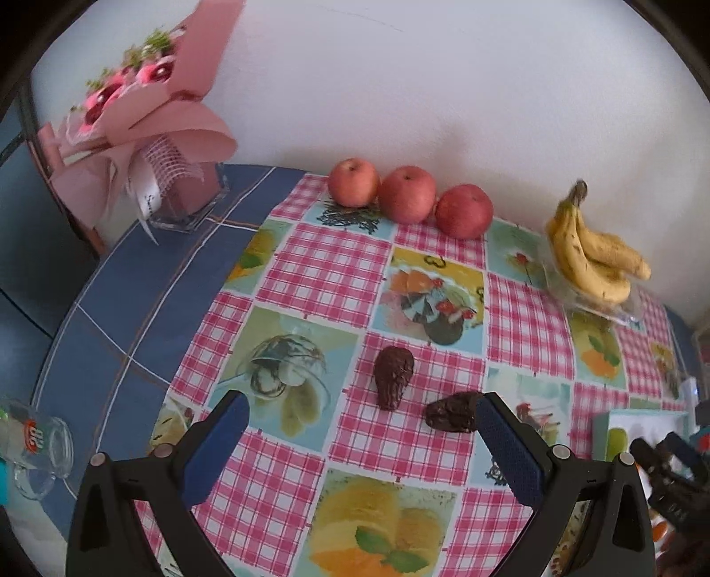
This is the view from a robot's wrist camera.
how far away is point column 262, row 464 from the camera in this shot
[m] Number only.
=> 0.192
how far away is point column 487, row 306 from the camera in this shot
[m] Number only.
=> 0.279
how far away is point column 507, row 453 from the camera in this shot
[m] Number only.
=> 0.074
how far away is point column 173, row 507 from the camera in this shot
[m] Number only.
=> 0.041
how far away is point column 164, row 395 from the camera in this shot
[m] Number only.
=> 0.212
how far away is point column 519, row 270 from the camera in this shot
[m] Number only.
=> 0.320
